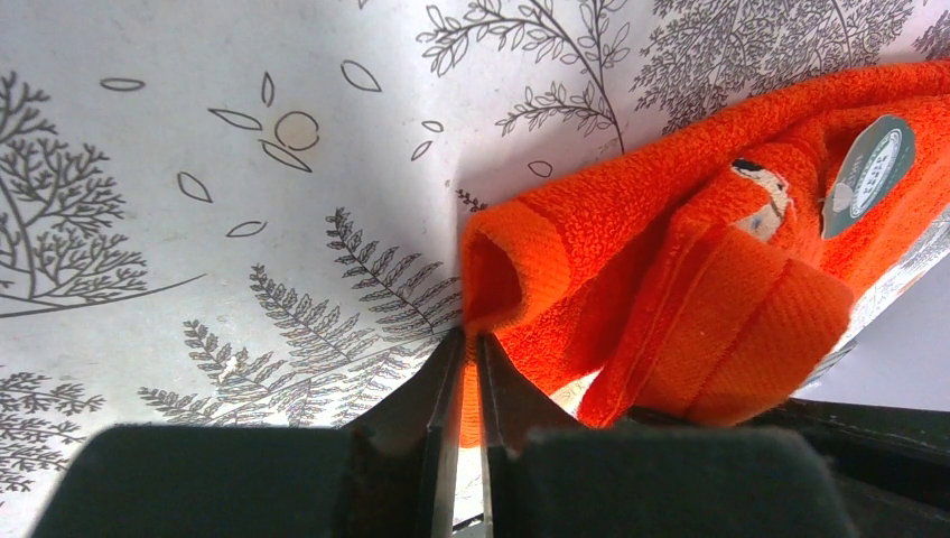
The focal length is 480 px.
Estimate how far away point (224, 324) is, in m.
0.102
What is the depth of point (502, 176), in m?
0.114
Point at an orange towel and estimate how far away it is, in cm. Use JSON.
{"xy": [654, 271], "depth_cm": 12.5}
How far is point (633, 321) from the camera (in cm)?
13.4
